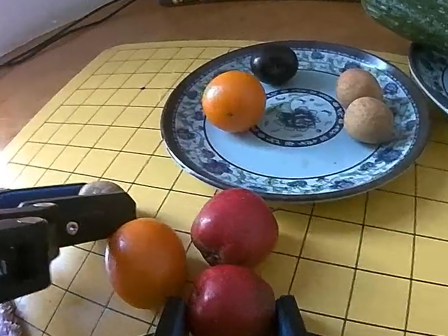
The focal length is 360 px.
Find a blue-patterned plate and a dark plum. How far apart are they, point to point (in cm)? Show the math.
Blue-patterned plate: at (290, 180), depth ≈ 16.7 cm
Dark plum: at (274, 64), depth ≈ 20.4 cm
Offset across the image ≈ 7.4 cm
Depth offset = 20.4 - 16.7 = 3.7 cm
Straight-line distance = sqrt(offset across the image^2 + depth offset^2) = sqrt(7.4^2 + 3.7^2) = 8.3 cm
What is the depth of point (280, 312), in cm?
10.7
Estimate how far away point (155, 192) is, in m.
0.182
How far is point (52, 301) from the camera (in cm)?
14.8
